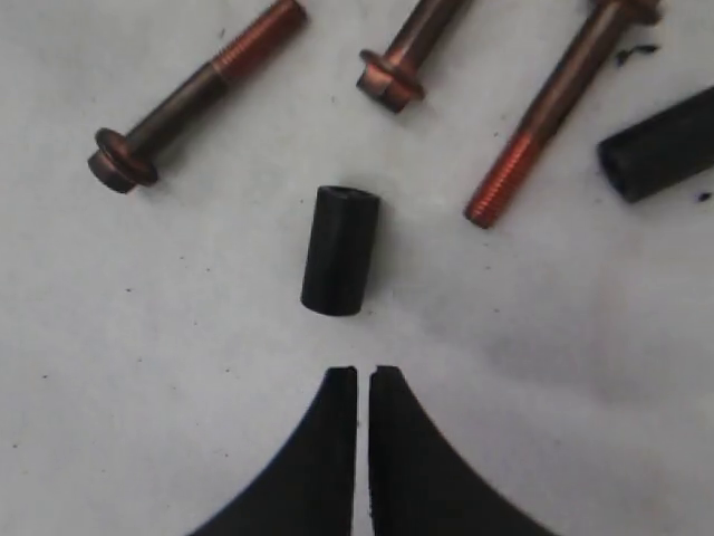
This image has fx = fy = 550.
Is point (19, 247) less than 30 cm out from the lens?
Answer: yes
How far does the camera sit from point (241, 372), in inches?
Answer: I'd estimate 6.8 in.
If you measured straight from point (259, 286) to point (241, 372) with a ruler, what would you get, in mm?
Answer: It's about 29 mm.
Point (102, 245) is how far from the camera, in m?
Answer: It's roughly 0.171 m from the lens.
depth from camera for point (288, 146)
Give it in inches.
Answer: Around 6.3 in.
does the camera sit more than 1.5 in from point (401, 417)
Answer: yes
